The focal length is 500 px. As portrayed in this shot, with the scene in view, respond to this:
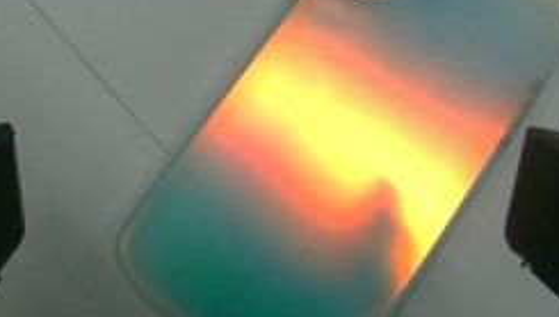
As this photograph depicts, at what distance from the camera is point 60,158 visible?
0.495ft

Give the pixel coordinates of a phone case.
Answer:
(338, 160)

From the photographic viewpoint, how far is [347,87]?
159 millimetres

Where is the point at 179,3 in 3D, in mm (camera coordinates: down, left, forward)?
(-52, 34, 161)

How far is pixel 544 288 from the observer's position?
153mm

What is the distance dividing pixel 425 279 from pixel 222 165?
6.7 centimetres

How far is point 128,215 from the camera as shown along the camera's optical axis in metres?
0.150

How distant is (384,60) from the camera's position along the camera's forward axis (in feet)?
0.527

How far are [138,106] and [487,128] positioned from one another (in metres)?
0.108

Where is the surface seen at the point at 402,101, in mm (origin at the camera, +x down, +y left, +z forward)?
(-18, -38, 159)

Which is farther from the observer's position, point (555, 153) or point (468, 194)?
point (468, 194)

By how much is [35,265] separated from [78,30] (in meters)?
0.077

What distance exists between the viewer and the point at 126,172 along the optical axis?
0.497 feet

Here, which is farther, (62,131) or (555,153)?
(62,131)

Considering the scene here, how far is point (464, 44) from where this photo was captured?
16.4 cm

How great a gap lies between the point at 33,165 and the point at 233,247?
69mm

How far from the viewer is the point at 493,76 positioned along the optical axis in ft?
0.534
